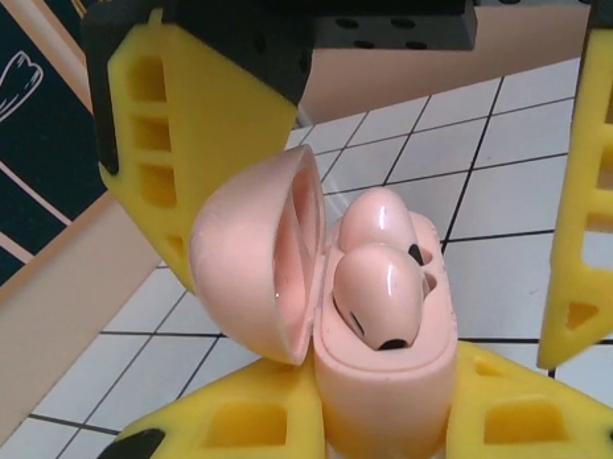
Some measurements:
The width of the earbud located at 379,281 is 13 mm.
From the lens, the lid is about 70 mm away.
